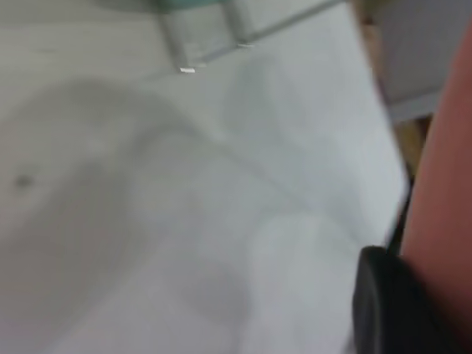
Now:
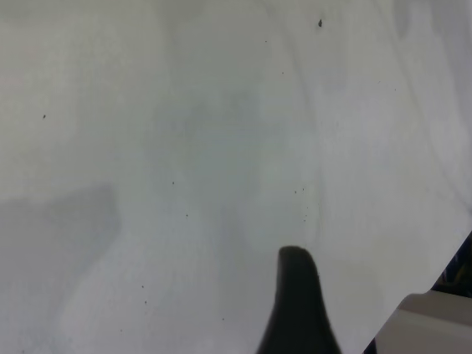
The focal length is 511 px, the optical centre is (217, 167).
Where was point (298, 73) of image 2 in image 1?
[1, 248]
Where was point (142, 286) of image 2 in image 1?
out of view
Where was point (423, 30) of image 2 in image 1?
[222, 117]
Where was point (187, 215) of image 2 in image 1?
out of view
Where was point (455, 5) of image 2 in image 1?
[262, 75]
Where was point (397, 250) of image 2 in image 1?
out of view
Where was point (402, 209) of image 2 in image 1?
[251, 340]
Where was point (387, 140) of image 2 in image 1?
[200, 266]
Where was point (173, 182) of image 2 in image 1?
out of view
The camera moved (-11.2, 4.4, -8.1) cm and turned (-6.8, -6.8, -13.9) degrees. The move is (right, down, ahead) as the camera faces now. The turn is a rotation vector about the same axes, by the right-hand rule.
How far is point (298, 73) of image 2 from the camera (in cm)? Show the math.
In image 1: (1, 248)
Lens distortion: small
Corrected for the turn = (1, 248) rotated by (6.8, 6.8, 13.9) degrees = (65, 141)
Shift in x = 65 - 298 = -233 px
Pixels from centre = 65 - 217 = -152 px
Depth = (focal length * move right - pixels from centre * move ahead) / shift = (511 * (-11.2) - (-152) * (-8.1)) / (-233) = (-5723.2 - 1231.2) / (-233) = -6954.4 / (-233) = 29.8 cm
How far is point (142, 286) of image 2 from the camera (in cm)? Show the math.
In image 1: out of view, so can't triangulate
Depth by eye ≈ 22.5 cm
